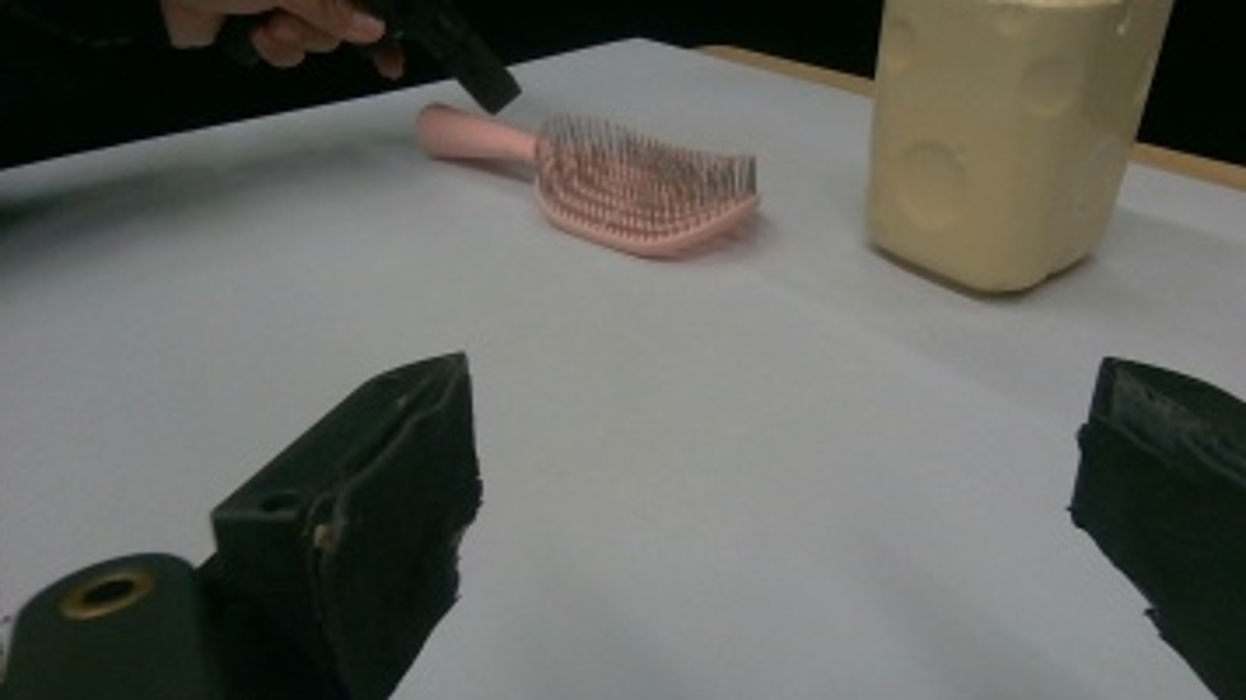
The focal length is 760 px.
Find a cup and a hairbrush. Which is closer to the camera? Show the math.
Cup: at (1013, 120), depth ≈ 25.7 cm
Hairbrush: at (649, 194), depth ≈ 36.2 cm
Depths: 25.7 < 36.2
Closer to the camera: cup
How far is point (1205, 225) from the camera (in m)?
0.351
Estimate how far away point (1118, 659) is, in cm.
17.0
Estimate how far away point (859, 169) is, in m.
0.418
